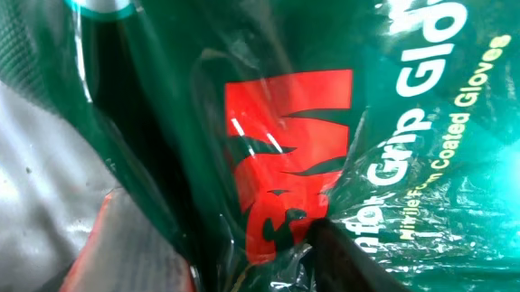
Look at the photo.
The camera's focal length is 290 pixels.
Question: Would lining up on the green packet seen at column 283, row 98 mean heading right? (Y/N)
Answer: Y

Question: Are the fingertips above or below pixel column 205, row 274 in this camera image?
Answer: above

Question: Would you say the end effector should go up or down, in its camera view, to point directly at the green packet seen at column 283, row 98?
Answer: up

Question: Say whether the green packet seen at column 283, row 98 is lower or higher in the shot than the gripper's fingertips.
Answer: higher

